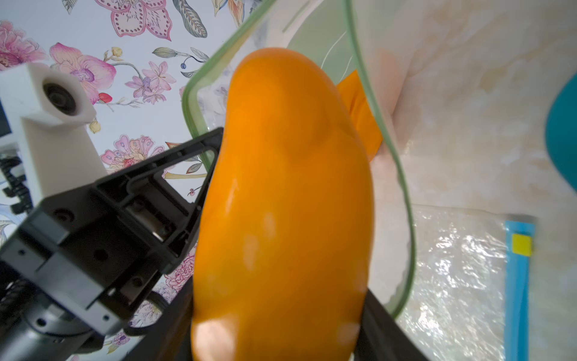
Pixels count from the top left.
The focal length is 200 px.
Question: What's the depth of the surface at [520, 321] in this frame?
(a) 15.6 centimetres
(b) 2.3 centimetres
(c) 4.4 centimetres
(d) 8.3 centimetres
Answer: a

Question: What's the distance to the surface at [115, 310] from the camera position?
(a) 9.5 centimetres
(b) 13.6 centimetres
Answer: a

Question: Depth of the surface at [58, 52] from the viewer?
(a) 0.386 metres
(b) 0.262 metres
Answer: a

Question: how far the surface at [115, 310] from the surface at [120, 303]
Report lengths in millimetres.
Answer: 4 millimetres

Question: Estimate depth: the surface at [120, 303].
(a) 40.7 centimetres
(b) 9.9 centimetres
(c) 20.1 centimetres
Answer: b

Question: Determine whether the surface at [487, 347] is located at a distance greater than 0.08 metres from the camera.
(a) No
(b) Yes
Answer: b

